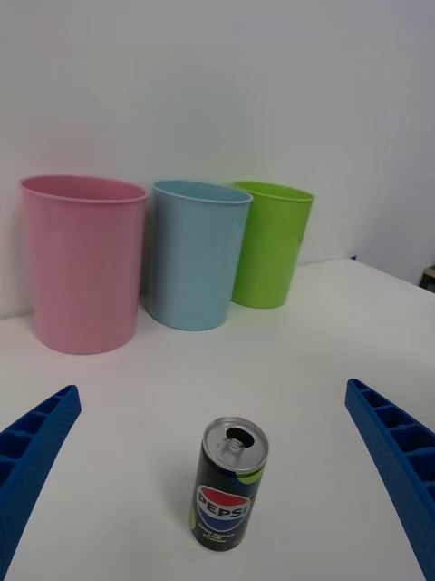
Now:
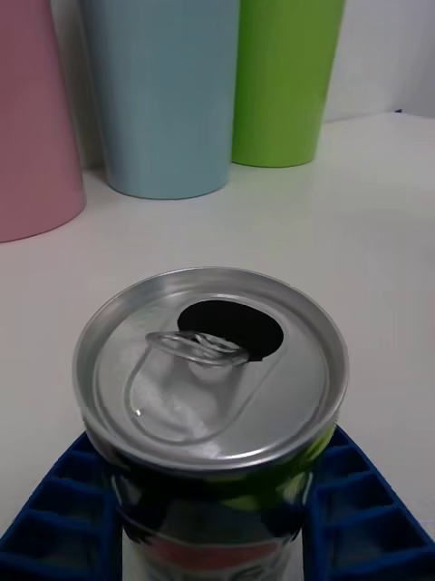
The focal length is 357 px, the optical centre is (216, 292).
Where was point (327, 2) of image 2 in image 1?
[296, 223]
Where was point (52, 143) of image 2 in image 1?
[131, 301]
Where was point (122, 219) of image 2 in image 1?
[162, 343]
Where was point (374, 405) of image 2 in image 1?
[296, 472]
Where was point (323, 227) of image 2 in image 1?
[284, 362]
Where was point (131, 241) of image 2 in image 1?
[169, 361]
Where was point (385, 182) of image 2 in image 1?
[330, 327]
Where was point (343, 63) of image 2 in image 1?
[311, 229]
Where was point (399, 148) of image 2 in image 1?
[345, 296]
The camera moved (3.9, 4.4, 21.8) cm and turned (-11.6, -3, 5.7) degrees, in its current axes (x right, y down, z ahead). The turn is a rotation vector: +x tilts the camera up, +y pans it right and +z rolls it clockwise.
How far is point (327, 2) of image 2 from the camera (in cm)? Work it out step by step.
In image 1: (296, 223)
Lens distortion: small
Corrected for the turn = (296, 223) rotated by (11.6, 3, -5.7) degrees = (310, 133)
Shift in y = 133 - 2 = 131 px
Pixels from centre = 133 - 292 = -159 px
Depth = (focal length * move down - pixels from centre * move ahead) / shift = (357 * 4.4 - (-159) * 21.8) / 131 = (1570.8 - (-3466.2)) / 131 = 5037 / 131 = 38.5 cm
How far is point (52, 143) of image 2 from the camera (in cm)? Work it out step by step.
In image 1: (131, 301)
Lens distortion: small
Corrected for the turn = (131, 301) rotated by (11.6, 3, -5.7) degrees = (147, 236)
Shift in x = 147 - 52 = 95 px
Pixels from centre = 147 - 216 = -69 px
Depth = (focal length * move right - pixels from centre * move ahead) / shift = (357 * 3.9 - (-69) * 21.8) / 95 = (1392.3 - (-1504.2)) / 95 = 2896.5 / 95 = 30.5 cm
